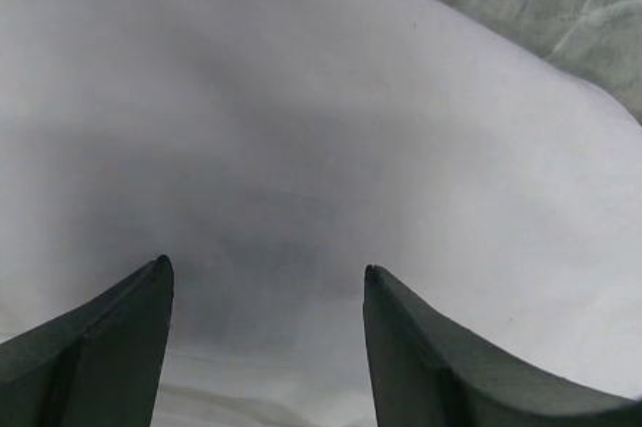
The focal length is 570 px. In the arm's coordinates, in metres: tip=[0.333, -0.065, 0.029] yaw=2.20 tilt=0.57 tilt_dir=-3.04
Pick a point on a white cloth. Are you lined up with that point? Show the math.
White cloth: pixel (104, 65)
Where the gripper would land: (251, 248)
Gap right in the picture ~ -0.035 m
Gap up in the picture ~ 0.054 m
Picture right, in the arm's axes = (cos(yaw), sin(yaw)) = (cos(2.20), sin(2.20)) = (-0.589, 0.808)
Picture up, in the arm's axes = (-sin(yaw), cos(yaw)) = (-0.808, -0.589)
Move = gap right * picture right + gap up * picture up = -0.035 * (-0.589, 0.808) + 0.054 * (-0.808, -0.589) = (-0.023, -0.060) m
Goal = tip + move = (0.333, -0.065) + (-0.023, -0.060) = (0.310, -0.125) m
Length of the move = sqrt((-0.023)**2 + (-0.060)**2) = 0.064 m
Lined up (within 0.02 m)? 0.064 >= 0.02, so no
